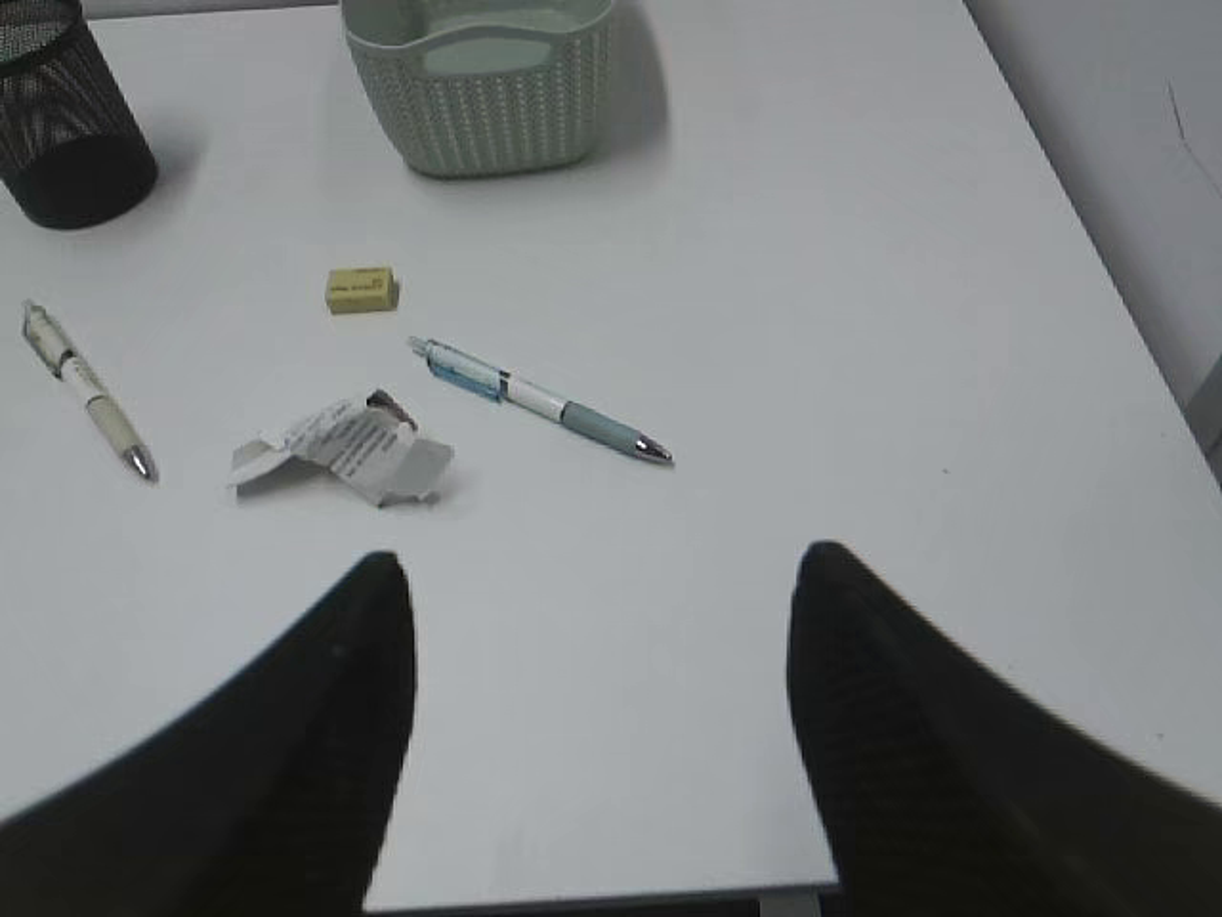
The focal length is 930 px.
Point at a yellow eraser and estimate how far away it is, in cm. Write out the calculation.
Position in the image: (354, 287)
Endpoints: (327, 293), (393, 288)
Size in the image = sqrt((393 - 327)^2 + (293 - 288)^2) = 66 px
Actual size ≈ 3.4 cm
Depth = focal length * actual size / size in the image = 930 * 3.4 / 66 = 47.9 cm
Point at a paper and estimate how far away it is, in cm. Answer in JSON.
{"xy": [367, 440], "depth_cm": 39.5}
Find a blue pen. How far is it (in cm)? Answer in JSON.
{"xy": [451, 363], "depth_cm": 45.4}
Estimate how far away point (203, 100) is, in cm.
60.3
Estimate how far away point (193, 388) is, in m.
0.459
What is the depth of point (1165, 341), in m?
0.479
